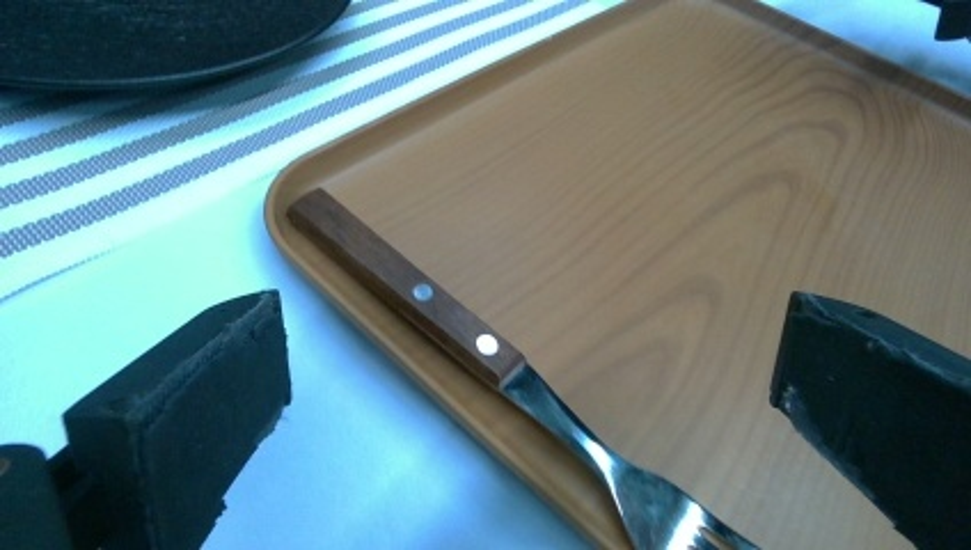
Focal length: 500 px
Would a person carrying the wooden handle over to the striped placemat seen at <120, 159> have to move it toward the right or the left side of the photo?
left
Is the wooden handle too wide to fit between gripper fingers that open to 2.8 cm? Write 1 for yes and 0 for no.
0
